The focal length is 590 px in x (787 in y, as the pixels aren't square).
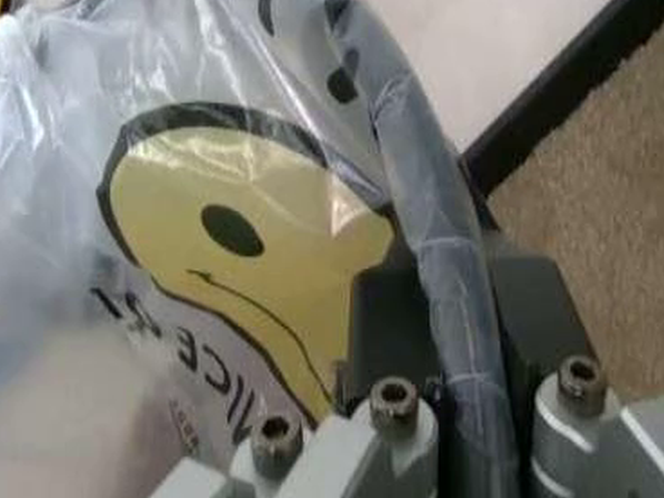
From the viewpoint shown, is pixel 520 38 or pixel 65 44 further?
pixel 520 38

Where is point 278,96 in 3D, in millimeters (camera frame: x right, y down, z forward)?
(-12, -26, 133)

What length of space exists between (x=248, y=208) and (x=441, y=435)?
0.244 ft

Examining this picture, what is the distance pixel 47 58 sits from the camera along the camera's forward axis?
6.42 inches

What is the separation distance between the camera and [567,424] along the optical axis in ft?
0.281

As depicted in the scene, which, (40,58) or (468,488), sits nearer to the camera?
(468,488)

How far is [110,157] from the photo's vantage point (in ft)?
0.530

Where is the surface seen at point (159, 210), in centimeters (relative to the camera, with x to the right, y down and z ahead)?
(-4.7, -0.8, 16.4)

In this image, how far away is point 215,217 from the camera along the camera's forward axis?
15.7 centimetres

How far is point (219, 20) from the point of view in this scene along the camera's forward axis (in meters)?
0.133

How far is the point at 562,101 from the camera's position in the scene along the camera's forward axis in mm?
504

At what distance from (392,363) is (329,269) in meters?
0.053

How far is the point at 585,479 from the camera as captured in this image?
0.085m

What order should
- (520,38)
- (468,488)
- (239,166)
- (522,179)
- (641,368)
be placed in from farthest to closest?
(522,179) → (520,38) → (641,368) → (239,166) → (468,488)

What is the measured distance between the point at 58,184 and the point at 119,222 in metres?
0.019

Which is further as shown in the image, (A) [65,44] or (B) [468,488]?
(A) [65,44]

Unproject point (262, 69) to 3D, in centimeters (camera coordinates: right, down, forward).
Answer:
(-1.5, -3.0, 13.2)

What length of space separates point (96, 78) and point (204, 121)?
34mm

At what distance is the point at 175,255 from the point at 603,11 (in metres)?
0.424

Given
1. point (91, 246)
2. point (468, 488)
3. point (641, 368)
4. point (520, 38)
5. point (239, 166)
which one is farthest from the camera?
point (520, 38)

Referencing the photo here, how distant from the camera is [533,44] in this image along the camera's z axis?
1.543ft

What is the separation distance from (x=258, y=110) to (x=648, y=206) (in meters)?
0.407

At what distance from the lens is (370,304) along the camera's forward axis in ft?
0.364
